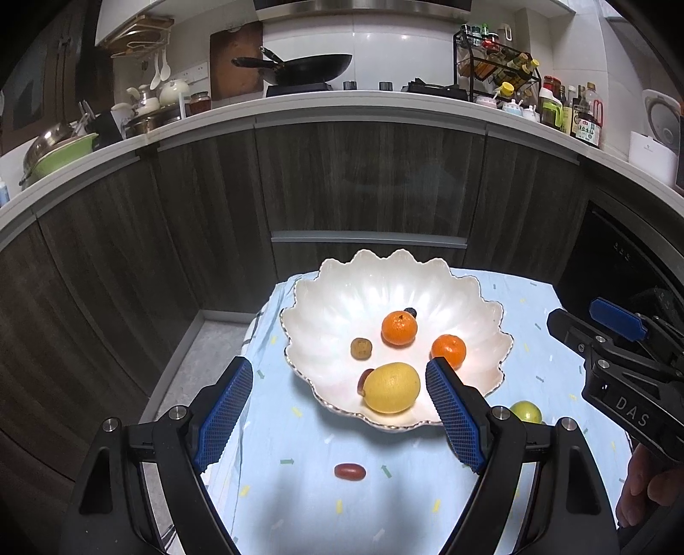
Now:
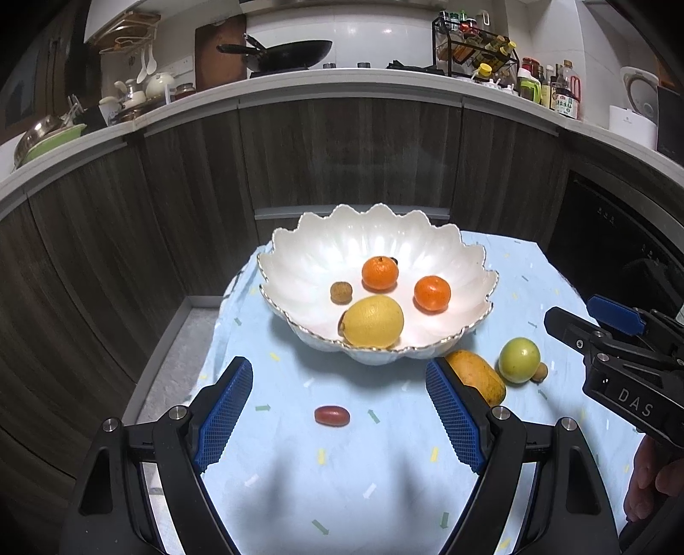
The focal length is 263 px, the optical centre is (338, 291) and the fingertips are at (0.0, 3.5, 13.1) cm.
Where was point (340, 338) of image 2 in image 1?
[359, 397]
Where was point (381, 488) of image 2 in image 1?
[388, 532]
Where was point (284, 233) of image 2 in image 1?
[306, 284]
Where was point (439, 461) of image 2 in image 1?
[440, 511]
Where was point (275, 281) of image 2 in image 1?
[297, 339]
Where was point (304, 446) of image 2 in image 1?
[324, 497]
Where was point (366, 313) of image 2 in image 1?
[386, 384]
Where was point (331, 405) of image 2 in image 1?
[350, 463]
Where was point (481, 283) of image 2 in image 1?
[495, 344]
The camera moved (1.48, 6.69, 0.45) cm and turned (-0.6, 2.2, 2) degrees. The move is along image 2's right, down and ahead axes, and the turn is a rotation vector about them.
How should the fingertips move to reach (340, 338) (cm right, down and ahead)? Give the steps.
Match in image 1: (359, 397)
Lens distortion: too large to triangulate
Depth by eye ≈ 27.8 cm
Right of the camera ≈ 0.1 cm
Down from the camera ≈ 5.1 cm
Offset = (right, down, depth) − fingertips = (0.1, 5.1, 27.8) − (0.0, 3.5, 13.1) = (0.1, 1.6, 14.7) cm
Would the fingertips close on that exact spot? no
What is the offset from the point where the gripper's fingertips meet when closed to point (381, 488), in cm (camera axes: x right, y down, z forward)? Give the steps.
Match in image 1: (388, 532)
Lens distortion: too large to triangulate
Depth by eye ≈ 16.3 cm
Right of the camera ≈ 3.3 cm
Down from the camera ≈ 15.6 cm
Offset = (right, down, depth) − fingertips = (3.3, 15.6, 16.3) − (0.0, 3.5, 13.1) = (3.3, 12.1, 3.2) cm
Would the fingertips close on that exact spot? no
